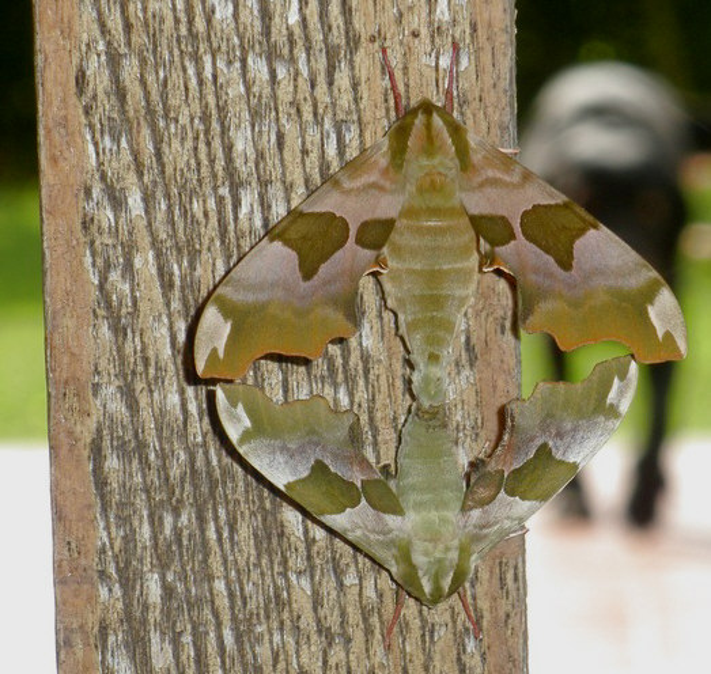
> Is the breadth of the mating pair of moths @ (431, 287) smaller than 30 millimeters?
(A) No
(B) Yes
A
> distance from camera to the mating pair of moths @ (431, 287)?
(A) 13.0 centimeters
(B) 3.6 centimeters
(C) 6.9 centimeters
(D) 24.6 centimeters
D
